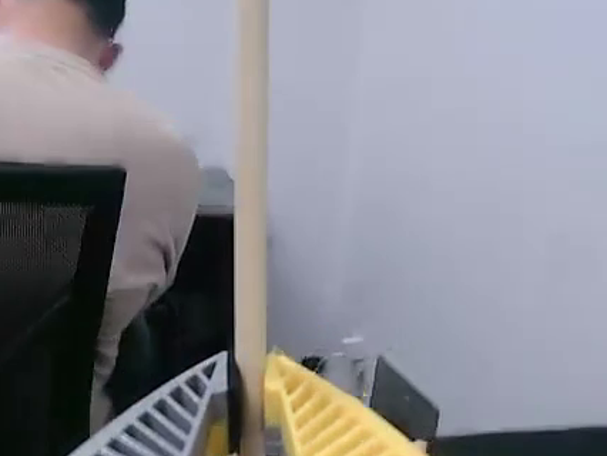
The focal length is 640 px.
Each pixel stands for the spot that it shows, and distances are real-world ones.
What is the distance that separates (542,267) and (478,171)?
0.201m

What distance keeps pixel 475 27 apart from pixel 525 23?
11.2 centimetres

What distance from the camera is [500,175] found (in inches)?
39.44

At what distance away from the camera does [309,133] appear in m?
1.425

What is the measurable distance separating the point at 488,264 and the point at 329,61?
60.0cm

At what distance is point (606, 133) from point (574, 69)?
0.335ft

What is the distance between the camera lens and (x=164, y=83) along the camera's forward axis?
151.9cm

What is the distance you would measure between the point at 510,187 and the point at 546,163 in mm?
76

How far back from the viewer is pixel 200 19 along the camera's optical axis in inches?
58.82

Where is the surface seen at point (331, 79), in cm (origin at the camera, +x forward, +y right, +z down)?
(139.9, 5.9, -31.9)

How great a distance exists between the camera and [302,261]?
1.467 metres

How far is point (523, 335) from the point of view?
963 mm

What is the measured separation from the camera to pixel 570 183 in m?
0.882

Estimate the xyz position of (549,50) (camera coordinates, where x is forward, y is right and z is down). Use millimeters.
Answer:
(912, 340, -245)

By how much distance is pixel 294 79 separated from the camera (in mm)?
1417

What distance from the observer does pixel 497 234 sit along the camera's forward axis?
3.300 ft

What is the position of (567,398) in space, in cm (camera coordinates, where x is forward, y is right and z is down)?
(89.3, 36.7, 23.7)
